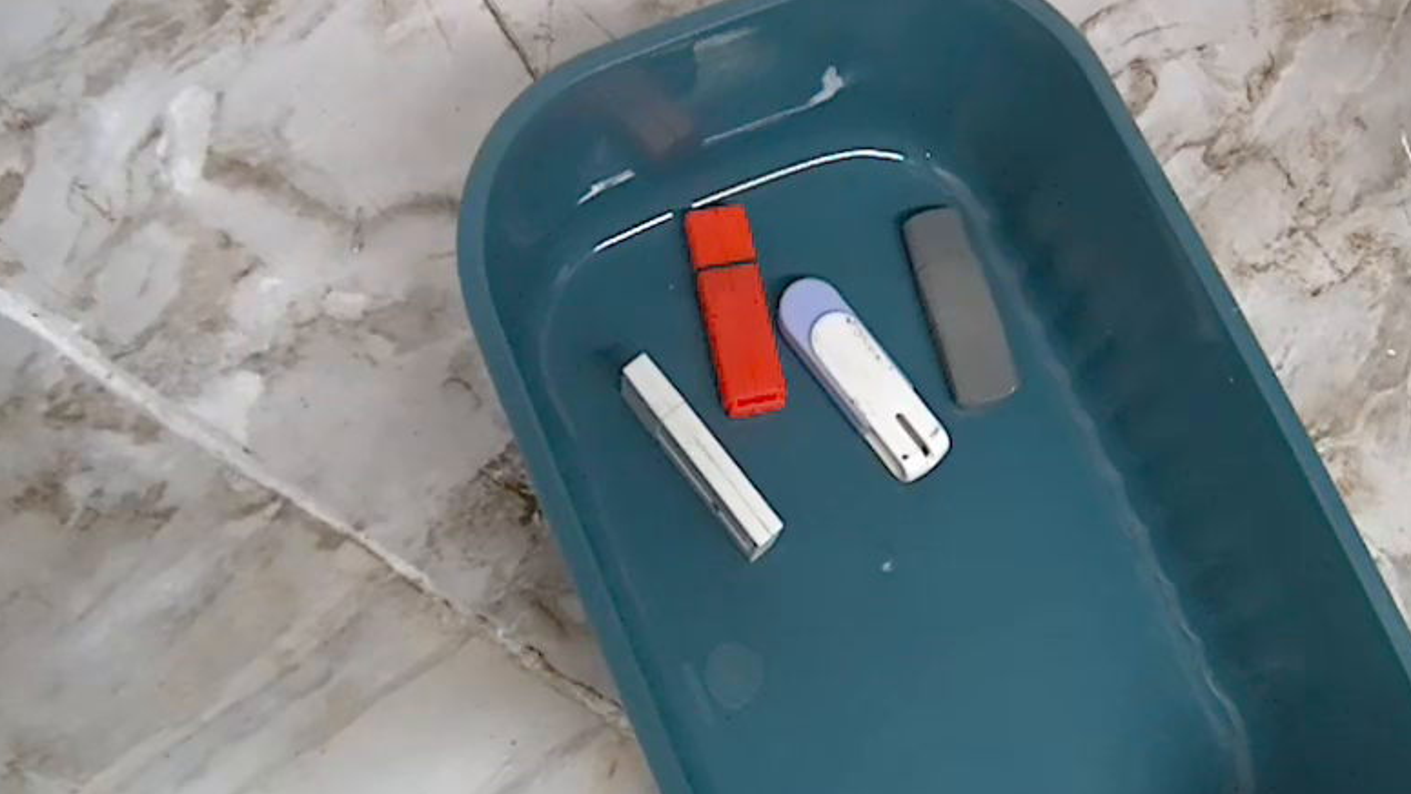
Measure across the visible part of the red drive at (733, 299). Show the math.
Actual size ~ 5.4 cm
Opposite edges: (714, 206), (758, 413)
Size in pixels = sqrt((758 - 714)**2 + (413 - 206)**2) = 212 px
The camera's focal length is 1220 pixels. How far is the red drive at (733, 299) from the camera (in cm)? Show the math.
Depth = focal length * actual size / size in pixels = 1220 * 5.4 / 212 = 31.1 cm
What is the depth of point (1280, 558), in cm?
29.5
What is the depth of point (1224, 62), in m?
0.377
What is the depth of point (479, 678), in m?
0.302
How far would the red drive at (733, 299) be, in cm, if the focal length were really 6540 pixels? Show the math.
Depth = focal length * actual size / size in pixels = 6540 * 5.4 / 212 = 166.6 cm
